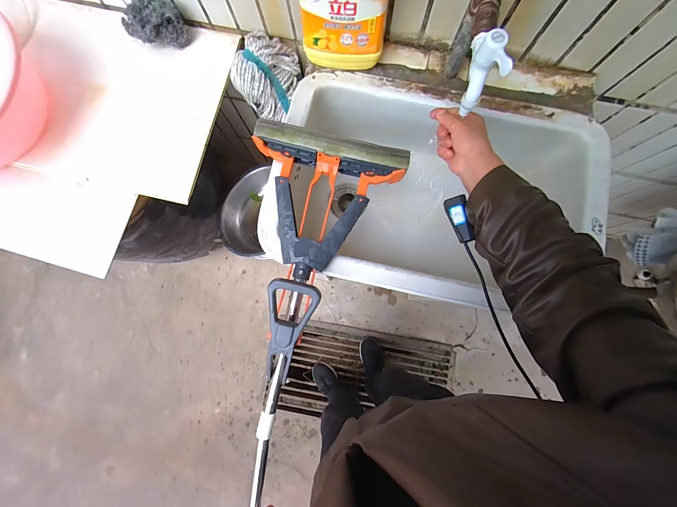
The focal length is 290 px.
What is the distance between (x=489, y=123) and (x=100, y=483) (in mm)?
2084

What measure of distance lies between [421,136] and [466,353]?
1081 mm

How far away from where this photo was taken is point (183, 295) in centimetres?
138.2

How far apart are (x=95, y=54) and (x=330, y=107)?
0.564 m

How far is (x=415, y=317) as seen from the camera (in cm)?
135.5

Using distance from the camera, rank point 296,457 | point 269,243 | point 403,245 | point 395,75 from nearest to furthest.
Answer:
1. point 269,243
2. point 395,75
3. point 403,245
4. point 296,457

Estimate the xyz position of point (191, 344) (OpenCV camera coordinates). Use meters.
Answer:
(-0.701, 0.435, 1.361)

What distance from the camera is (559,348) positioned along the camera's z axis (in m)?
0.279

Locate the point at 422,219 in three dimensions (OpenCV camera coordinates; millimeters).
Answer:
(217, -87, 730)

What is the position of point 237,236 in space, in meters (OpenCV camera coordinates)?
(-0.360, -0.060, 1.021)

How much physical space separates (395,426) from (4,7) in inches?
46.49

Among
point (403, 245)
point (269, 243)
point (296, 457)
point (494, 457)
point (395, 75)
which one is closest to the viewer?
point (494, 457)

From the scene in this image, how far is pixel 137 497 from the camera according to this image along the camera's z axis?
130.3 centimetres

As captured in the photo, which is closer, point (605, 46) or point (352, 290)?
point (605, 46)

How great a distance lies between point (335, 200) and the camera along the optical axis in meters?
0.752

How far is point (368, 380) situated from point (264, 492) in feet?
2.250

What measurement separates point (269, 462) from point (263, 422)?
3.493 feet

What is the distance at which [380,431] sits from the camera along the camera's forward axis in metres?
0.276

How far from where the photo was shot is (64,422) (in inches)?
54.17

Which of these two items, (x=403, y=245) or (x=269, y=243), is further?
(x=403, y=245)

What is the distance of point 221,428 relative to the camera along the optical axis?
4.345 ft

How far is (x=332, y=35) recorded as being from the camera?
19.82 inches
